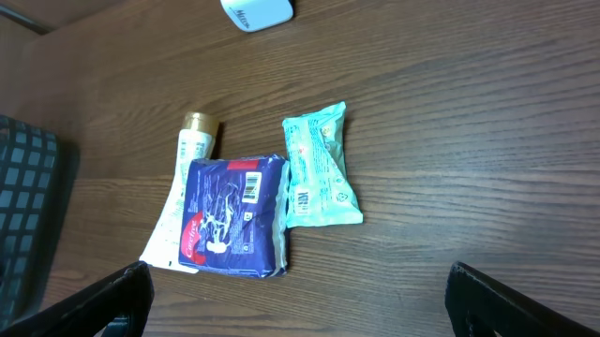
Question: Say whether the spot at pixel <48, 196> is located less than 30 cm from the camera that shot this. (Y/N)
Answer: N

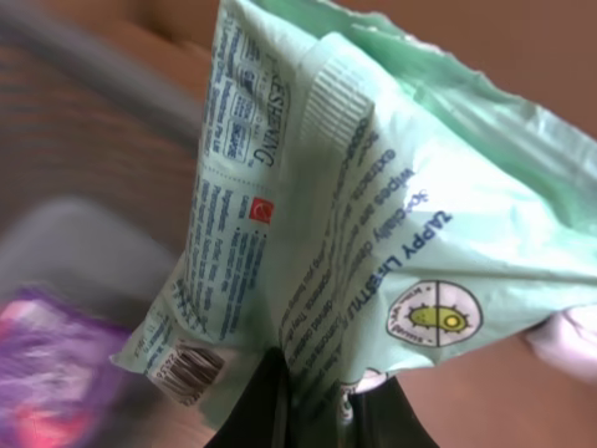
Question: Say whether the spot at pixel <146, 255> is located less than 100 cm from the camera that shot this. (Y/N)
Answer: Y

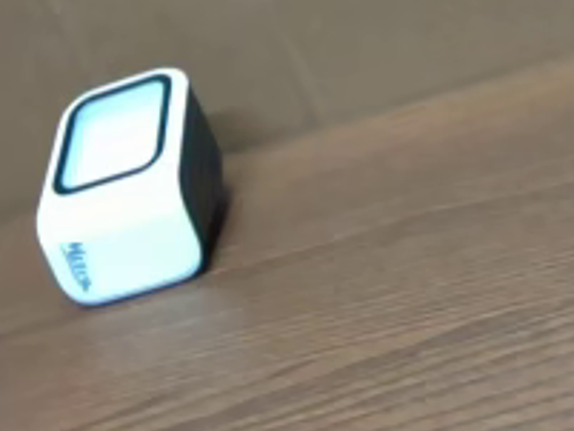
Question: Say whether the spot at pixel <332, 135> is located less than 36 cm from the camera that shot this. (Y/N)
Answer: N

